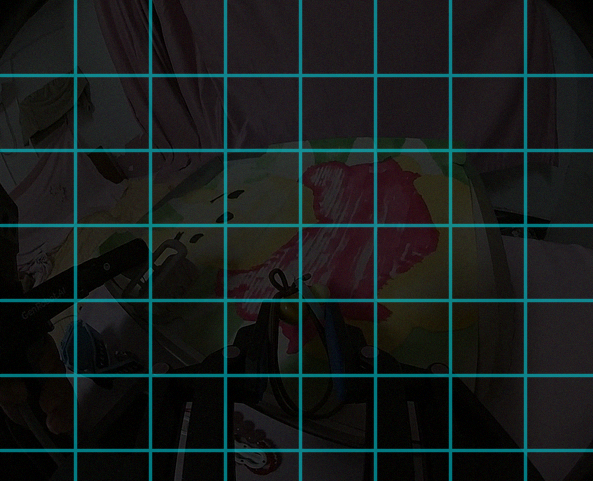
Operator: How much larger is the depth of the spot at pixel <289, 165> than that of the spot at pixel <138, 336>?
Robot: 11.7 centimetres.
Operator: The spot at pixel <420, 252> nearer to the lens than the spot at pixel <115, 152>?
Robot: Yes.
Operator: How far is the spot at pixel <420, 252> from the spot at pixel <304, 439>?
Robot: 14.4 centimetres.
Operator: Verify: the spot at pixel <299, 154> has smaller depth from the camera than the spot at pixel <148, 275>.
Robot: No.
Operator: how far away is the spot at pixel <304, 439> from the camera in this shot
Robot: 9.1 centimetres.
